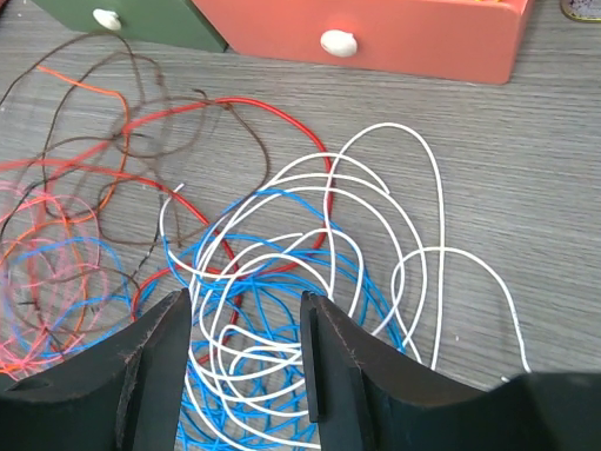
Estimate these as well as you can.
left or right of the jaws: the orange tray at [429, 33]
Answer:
Right.
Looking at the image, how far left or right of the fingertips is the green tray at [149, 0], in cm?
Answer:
6.8 cm to the left.
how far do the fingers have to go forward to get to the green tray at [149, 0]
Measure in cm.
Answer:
About 24.1 cm.
